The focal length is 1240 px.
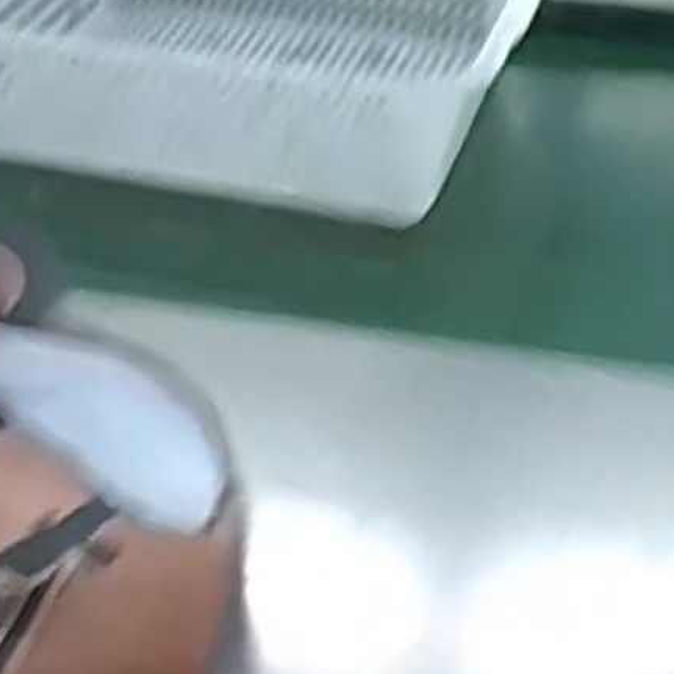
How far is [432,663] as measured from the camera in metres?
0.505

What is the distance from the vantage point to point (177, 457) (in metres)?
0.544

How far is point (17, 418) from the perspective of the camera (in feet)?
1.726

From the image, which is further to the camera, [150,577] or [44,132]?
[44,132]

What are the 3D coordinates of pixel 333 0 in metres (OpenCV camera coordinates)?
(-0.003, -0.252, 0.928)

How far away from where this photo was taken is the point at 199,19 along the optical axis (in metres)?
0.932

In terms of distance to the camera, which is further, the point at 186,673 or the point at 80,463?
the point at 80,463

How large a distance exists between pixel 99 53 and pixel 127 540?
499 millimetres

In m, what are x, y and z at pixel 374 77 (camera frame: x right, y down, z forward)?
(0.026, -0.184, 0.881)

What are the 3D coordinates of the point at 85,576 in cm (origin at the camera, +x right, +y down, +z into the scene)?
(-9.4, 9.0, 46.1)

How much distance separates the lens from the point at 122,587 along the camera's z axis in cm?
46.4

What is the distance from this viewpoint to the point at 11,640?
0.441 meters

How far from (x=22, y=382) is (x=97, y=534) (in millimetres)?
95

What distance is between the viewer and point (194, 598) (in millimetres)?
475

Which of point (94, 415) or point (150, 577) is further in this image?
point (94, 415)

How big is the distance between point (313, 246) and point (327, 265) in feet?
0.072

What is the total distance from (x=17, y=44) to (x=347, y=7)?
244mm

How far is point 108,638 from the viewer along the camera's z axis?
45.2 cm

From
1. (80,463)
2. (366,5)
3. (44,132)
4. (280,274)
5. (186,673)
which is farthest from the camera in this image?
(366,5)

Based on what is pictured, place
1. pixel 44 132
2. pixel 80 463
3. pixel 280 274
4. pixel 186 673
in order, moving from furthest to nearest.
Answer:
pixel 44 132 > pixel 280 274 > pixel 80 463 > pixel 186 673

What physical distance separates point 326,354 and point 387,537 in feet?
0.356

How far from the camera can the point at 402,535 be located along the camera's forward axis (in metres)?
0.540
